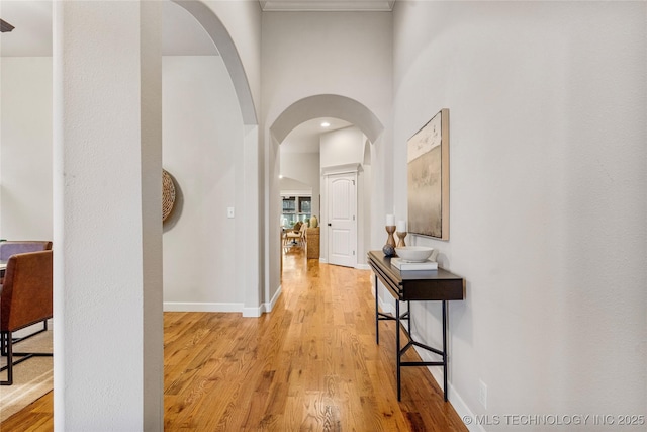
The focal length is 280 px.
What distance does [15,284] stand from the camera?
1.99 meters

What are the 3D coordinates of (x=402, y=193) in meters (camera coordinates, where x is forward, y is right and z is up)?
(2.88, 0.80, 0.22)

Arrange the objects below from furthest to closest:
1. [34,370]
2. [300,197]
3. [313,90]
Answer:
[300,197] > [313,90] > [34,370]

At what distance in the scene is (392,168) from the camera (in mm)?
3332

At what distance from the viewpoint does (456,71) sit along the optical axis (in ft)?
5.60

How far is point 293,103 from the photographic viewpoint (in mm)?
3393

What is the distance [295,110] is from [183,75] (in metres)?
1.38

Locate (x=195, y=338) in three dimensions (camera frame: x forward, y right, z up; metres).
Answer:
(2.72, -1.22, -1.17)

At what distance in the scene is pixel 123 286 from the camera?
114 cm

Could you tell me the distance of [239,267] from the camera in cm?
342

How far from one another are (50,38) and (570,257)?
4.93 metres

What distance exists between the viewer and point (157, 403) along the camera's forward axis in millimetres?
1230

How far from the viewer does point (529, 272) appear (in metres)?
1.12

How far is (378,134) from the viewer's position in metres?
3.67

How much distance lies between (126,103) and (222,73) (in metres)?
2.60

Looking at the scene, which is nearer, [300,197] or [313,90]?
[313,90]

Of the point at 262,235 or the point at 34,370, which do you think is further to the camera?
the point at 262,235

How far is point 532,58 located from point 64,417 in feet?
7.59

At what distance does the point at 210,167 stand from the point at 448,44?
2.74 metres

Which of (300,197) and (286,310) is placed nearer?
(286,310)

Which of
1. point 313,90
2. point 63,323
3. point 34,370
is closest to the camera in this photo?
point 63,323

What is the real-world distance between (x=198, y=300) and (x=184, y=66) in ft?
9.27

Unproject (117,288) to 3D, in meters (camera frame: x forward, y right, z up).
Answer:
(1.14, -0.83, -0.29)
